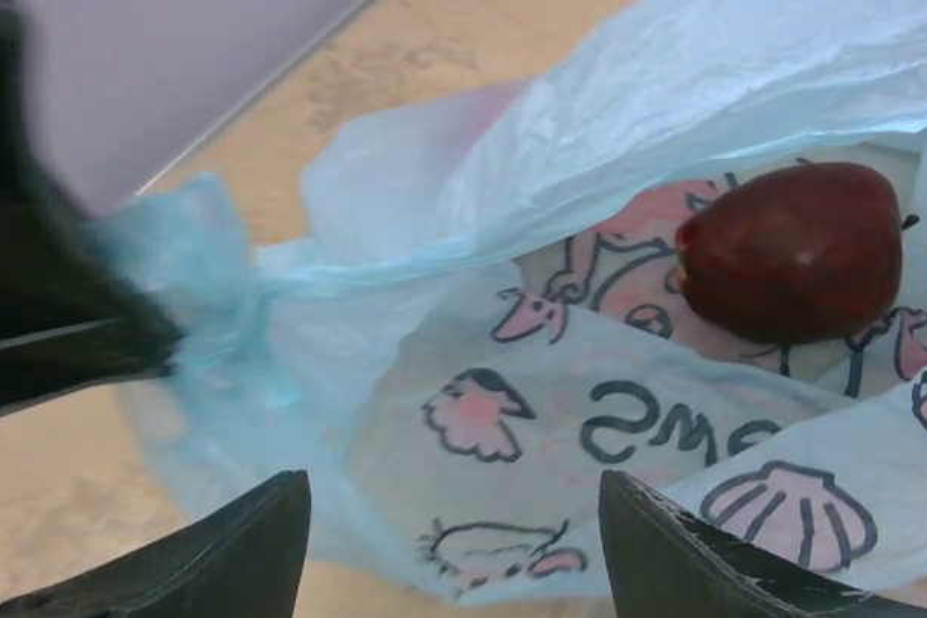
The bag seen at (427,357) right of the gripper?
no

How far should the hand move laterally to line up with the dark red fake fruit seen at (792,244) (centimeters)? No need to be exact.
right: 13cm

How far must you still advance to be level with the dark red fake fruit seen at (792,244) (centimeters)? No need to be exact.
13cm

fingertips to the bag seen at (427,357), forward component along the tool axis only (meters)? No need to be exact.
0.13m

